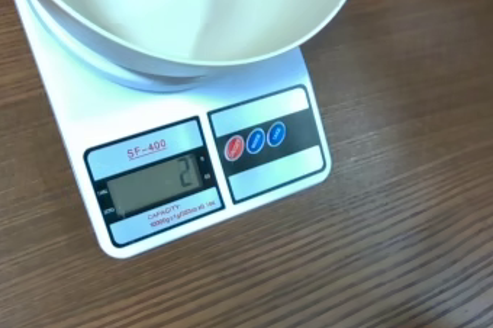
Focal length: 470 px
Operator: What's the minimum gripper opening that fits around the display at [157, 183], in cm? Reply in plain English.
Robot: The estimated width of the display at [157, 183] is 2.0 centimeters.
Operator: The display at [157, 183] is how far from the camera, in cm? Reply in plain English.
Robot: The z-distance from the camera to the display at [157, 183] is 25.8 centimeters.
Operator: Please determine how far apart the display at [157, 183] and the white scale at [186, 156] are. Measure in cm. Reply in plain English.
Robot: Measured point to point, the display at [157, 183] and the white scale at [186, 156] are 2.3 centimeters apart.
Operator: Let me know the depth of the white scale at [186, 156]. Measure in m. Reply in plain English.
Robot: Relative to the camera, the white scale at [186, 156] sits at a depth of 0.263 meters.
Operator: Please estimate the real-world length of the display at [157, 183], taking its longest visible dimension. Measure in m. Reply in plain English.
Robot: The actual length of the display at [157, 183] is close to 0.051 meters.
